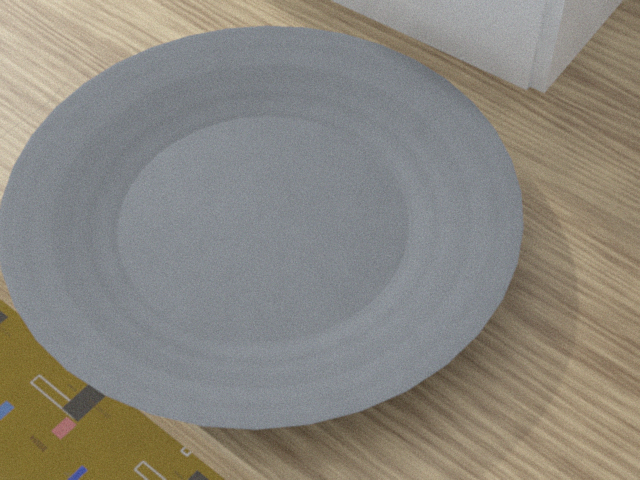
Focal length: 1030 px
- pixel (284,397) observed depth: 423mm
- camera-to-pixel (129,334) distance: 450mm
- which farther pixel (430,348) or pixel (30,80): pixel (30,80)
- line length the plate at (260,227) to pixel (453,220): 92mm
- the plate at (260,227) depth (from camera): 495mm
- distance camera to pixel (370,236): 491mm
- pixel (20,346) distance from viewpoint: 1243mm
